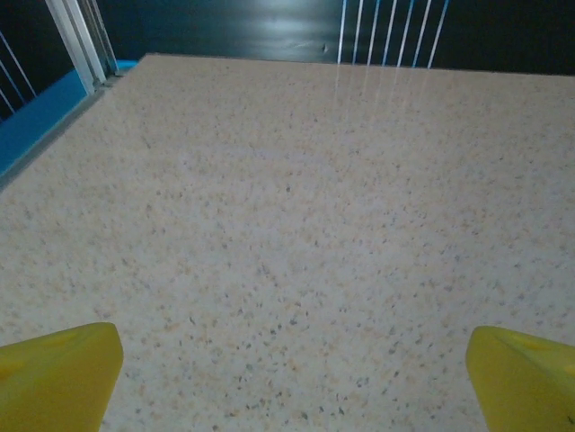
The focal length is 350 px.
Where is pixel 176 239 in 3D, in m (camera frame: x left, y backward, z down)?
(0.074, -0.235, 0.016)

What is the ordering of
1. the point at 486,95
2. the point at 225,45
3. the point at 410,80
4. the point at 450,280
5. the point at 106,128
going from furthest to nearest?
1. the point at 225,45
2. the point at 410,80
3. the point at 486,95
4. the point at 106,128
5. the point at 450,280

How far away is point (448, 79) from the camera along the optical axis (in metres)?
0.41

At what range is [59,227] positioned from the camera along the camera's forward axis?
24.3 centimetres

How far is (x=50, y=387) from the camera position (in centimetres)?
7.1

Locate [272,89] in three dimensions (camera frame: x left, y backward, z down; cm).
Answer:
(1.6, -38.9, -14.0)

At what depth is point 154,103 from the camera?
1.207ft

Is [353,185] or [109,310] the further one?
[353,185]

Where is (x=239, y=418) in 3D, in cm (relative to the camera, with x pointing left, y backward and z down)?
(2.2, -15.9, 9.3)

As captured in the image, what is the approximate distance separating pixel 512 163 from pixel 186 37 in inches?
15.75

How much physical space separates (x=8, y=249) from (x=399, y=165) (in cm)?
29.2

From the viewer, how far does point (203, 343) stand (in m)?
0.18

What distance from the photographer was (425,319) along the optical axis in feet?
0.63

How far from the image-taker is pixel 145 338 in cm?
18.6

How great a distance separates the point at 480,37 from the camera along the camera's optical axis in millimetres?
401

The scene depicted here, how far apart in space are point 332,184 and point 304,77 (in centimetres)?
19.2

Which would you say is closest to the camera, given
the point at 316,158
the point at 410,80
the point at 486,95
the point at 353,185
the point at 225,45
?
the point at 353,185

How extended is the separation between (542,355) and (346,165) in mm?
230

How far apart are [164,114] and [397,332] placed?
0.969 feet

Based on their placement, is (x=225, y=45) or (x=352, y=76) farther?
(x=225, y=45)

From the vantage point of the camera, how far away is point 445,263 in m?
0.22

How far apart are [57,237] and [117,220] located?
0.04 m

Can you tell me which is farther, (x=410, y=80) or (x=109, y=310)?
(x=410, y=80)
